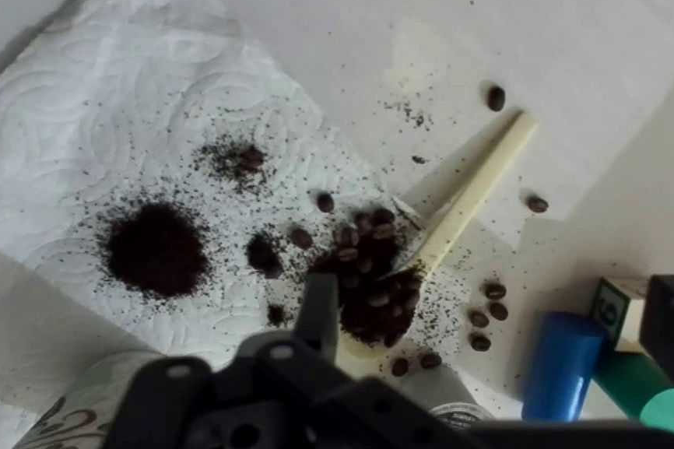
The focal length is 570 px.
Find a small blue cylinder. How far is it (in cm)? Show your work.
Location: (573, 335)
Edges: (532, 361), (591, 378)
Apparent size = √((591 − 532)² + (378 − 361)²) = 61 px
Real size ≈ 3.0 cm
Distance from the camera = focal length × real size ÷ apparent size = 570 × 3.0 ÷ 61 = 28.0 cm
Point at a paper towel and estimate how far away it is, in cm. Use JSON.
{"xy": [140, 82], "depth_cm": 24.3}
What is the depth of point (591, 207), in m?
0.292
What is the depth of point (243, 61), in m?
0.246
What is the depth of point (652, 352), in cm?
15.5
